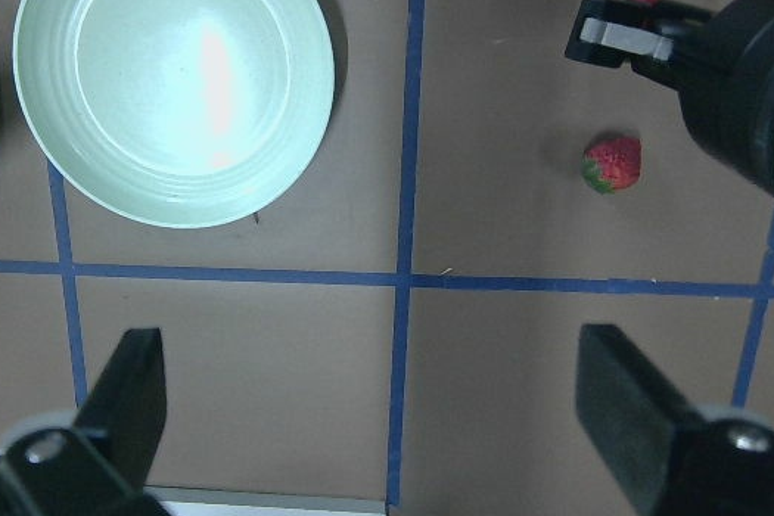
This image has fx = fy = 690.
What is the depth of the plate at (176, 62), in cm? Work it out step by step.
Physical span ≈ 19.3 cm
Edges: (14, 64), (332, 64)
Span in the image = 332 - 14 = 318 px
Depth = focal length × physical span / span in the image = 690 × 19.3 / 318 = 41.9 cm
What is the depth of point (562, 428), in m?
0.500
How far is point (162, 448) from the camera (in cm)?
53.2
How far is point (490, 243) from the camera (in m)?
0.459
